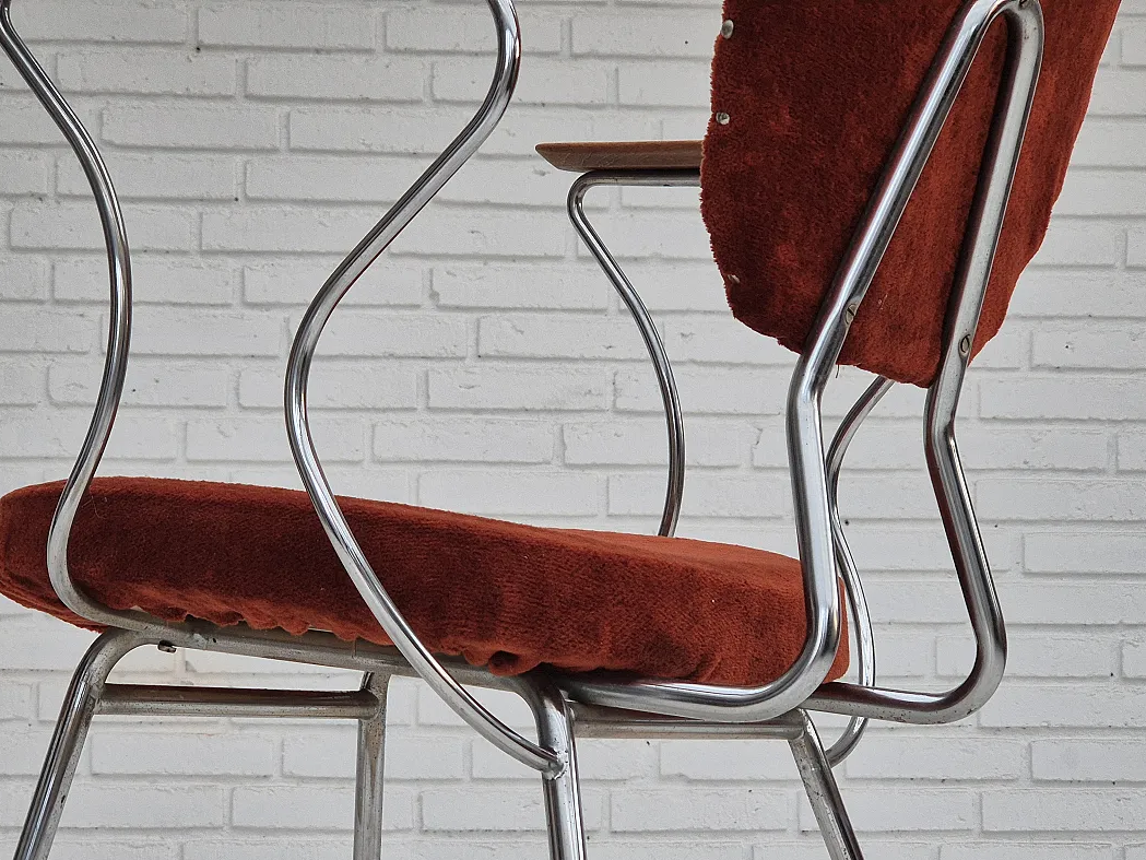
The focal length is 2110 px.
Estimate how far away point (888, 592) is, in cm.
239.4
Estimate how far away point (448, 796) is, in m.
2.37
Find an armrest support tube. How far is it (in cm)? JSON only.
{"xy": [640, 315], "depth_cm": 154.6}
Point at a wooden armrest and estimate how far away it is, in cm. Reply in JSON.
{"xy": [623, 155], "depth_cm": 146.1}
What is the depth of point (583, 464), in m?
2.38
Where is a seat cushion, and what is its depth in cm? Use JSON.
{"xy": [420, 568], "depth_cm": 106.4}
